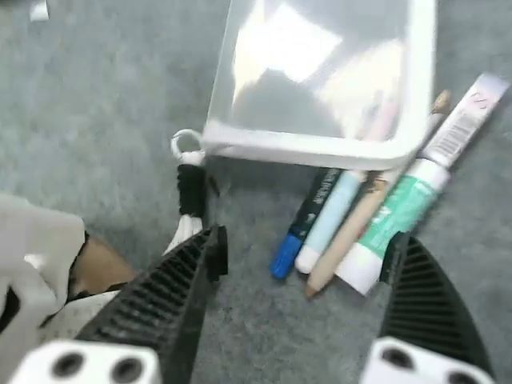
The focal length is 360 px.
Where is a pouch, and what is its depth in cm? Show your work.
Position in the image: (320, 80)
Edges: (216, 75), (432, 86)
Size in pixels = √((432 − 216)² + (86 − 75)²) = 216 px
Physical size ≈ 13.0 cm
Distance from the camera = focal length × physical size ÷ size in pixels = 360 × 13.0 ÷ 216 = 21.7 cm
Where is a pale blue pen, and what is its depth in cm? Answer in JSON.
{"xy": [332, 220], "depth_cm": 20.4}
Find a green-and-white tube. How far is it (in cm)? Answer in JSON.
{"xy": [416, 184], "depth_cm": 19.4}
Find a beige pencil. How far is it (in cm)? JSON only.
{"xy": [343, 244], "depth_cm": 20.0}
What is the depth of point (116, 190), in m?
0.239
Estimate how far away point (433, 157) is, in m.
0.199
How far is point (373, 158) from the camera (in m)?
0.200
